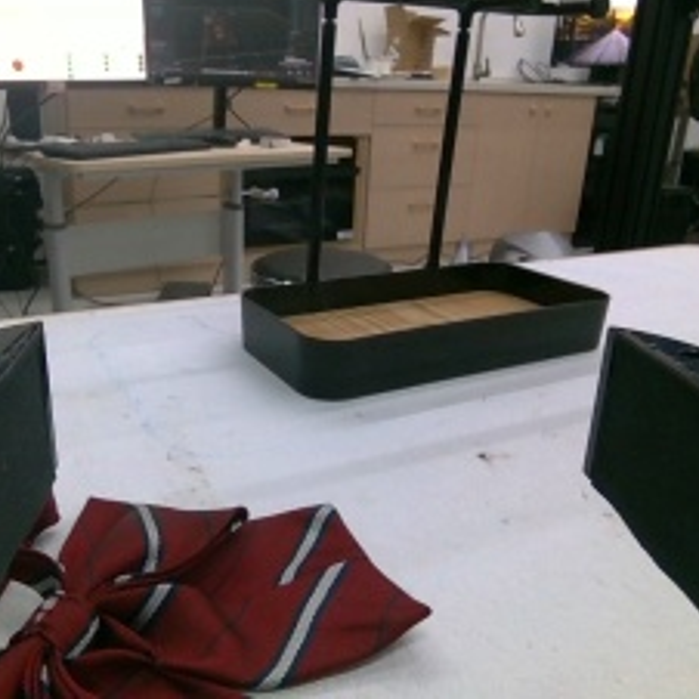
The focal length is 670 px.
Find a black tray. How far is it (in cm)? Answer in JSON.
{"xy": [415, 351], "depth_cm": 32.6}
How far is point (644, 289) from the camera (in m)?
0.507
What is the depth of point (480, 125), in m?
3.184
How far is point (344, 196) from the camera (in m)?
3.092
